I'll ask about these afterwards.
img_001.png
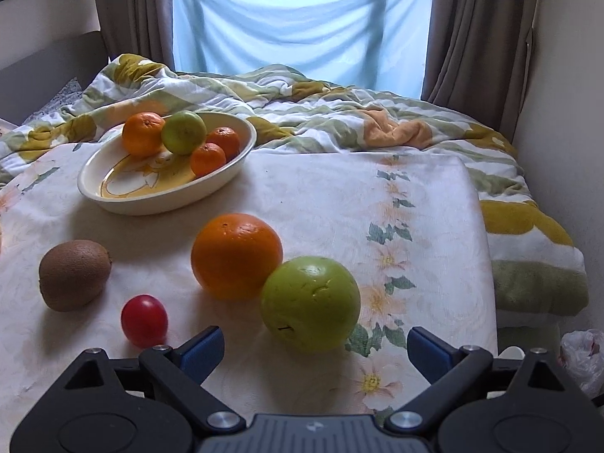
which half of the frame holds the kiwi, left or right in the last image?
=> left
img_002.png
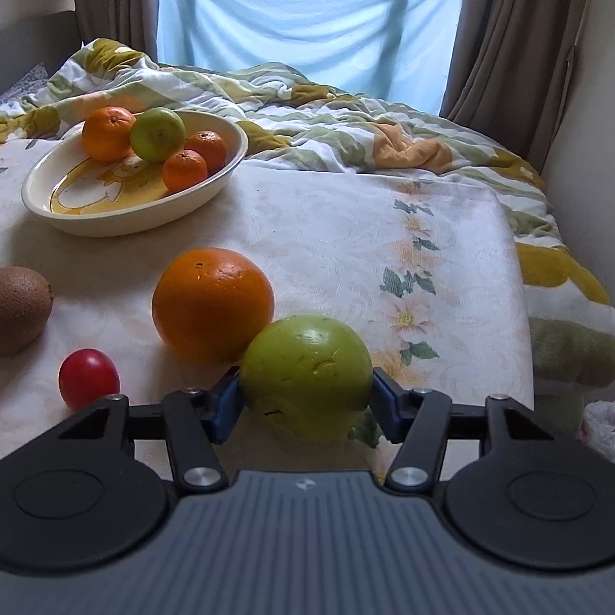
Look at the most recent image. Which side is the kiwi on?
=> left
